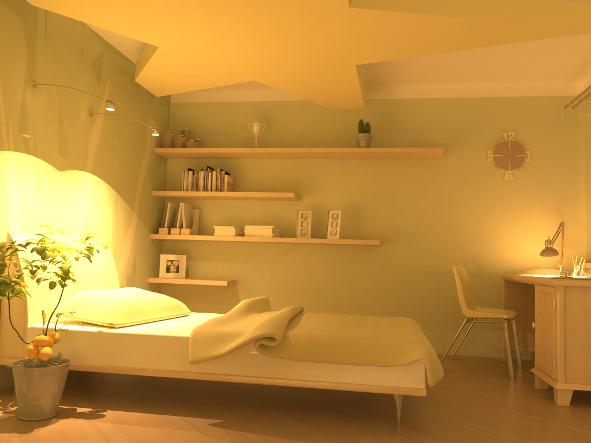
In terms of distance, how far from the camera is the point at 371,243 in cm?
437

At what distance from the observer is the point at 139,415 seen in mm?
2532

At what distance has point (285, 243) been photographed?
4.79 meters

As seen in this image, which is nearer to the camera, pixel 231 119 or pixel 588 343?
pixel 588 343

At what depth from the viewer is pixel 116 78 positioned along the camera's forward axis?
13.3ft

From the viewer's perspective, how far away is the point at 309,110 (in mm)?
4854

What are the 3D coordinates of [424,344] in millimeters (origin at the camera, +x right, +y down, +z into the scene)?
(608, 578, 2411)

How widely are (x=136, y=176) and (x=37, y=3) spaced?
1.79 meters

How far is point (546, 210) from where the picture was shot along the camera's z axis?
4443 mm

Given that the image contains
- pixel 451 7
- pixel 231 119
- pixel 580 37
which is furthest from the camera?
pixel 231 119

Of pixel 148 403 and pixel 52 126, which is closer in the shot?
pixel 148 403

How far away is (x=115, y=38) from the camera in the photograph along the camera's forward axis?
12.6ft

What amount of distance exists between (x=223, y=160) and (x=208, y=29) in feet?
6.45

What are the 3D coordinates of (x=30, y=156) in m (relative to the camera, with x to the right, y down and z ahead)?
(-1.59, -0.39, 3.07)

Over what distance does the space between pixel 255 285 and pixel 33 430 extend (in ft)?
8.79

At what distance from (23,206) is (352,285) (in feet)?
9.08

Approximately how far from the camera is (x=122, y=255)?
13.8 ft

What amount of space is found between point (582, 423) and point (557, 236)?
192cm

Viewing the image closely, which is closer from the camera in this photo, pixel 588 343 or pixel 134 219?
pixel 588 343

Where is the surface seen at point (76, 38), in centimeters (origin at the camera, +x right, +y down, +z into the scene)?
(-150, -125, 351)

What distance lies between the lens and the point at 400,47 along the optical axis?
3235mm

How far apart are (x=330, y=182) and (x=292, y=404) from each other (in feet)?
7.94

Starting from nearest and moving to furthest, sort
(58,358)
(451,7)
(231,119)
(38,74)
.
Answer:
(58,358) → (451,7) → (38,74) → (231,119)
